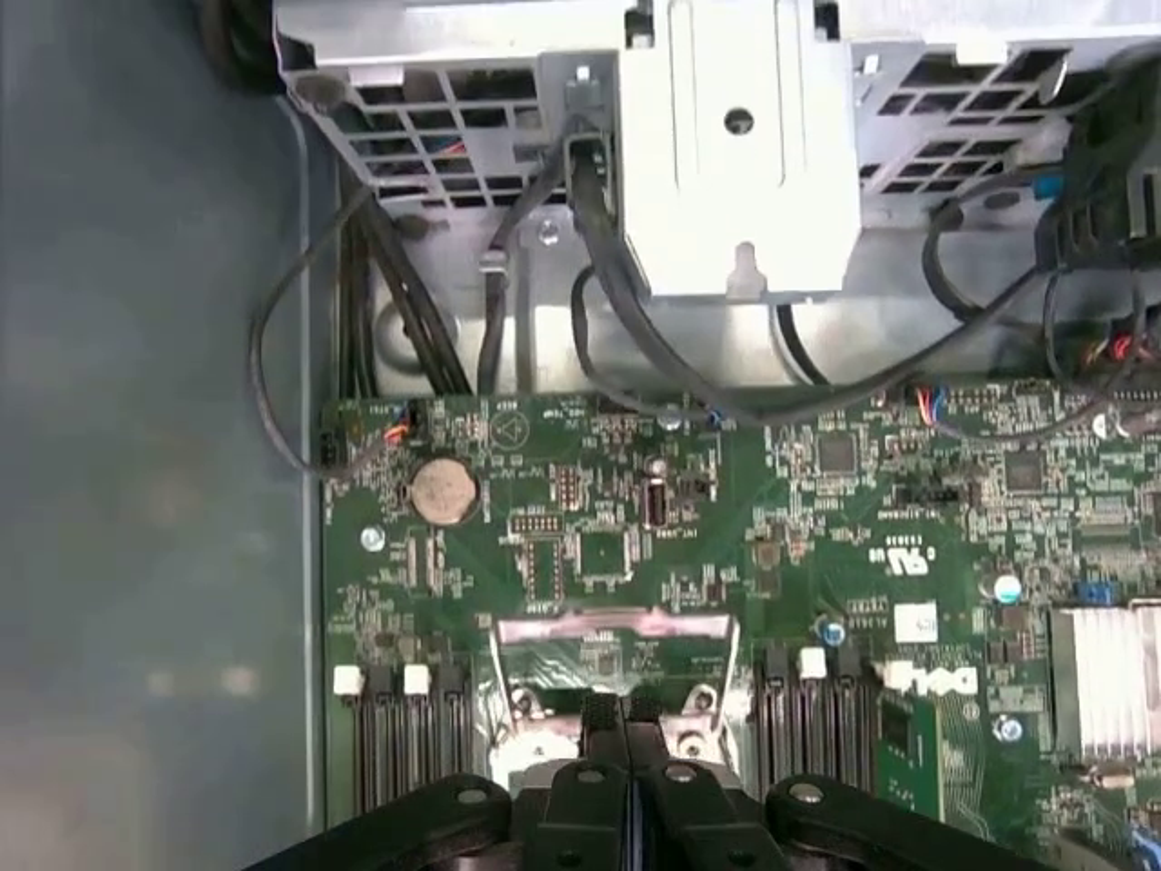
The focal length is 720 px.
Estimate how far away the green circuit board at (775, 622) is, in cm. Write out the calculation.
Physical size ≈ 22.7 cm
Endpoints: (326, 611), (1058, 629)
Size in pixels = sqrt((1058 - 326)^2 + (629 - 611)^2) = 732 px
Distance from the camera = focal length * physical size / size in pixels = 720 * 22.7 / 732 = 22.3 cm
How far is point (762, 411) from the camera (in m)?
0.211
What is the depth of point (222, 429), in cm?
17.4
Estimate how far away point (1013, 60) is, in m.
0.158
